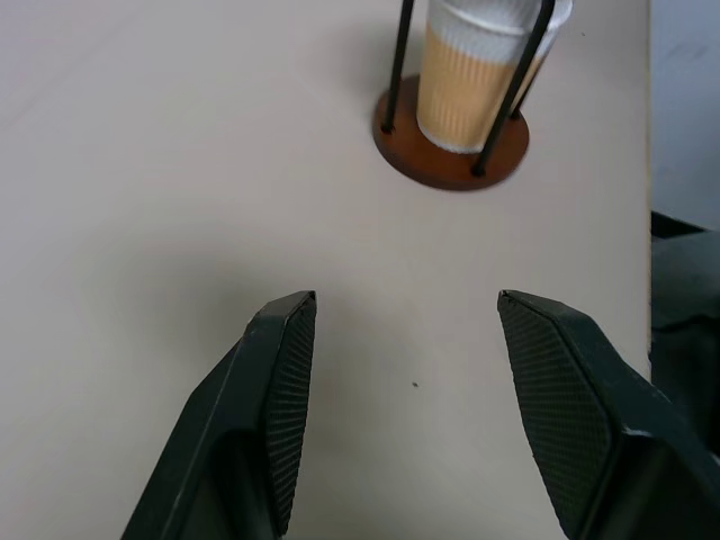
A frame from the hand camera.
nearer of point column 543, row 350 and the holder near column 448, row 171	Point column 543, row 350
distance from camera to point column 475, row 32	19cm
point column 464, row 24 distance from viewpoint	19cm
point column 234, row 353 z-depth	7cm
